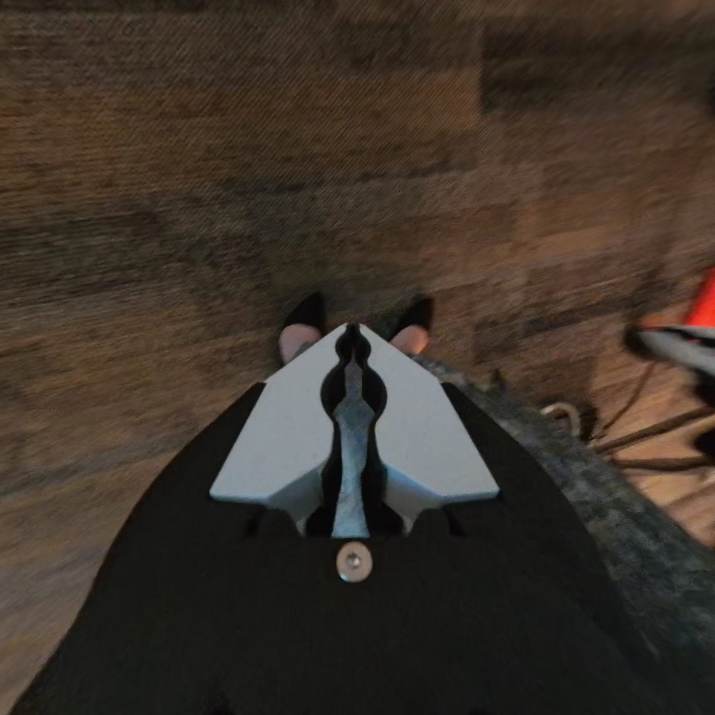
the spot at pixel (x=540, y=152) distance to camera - 0.69 m
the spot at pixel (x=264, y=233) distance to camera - 0.59 m
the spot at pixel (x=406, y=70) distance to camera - 0.56 m
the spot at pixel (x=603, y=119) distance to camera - 0.70 m
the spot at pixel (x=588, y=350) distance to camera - 0.99 m
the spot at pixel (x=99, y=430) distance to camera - 0.65 m
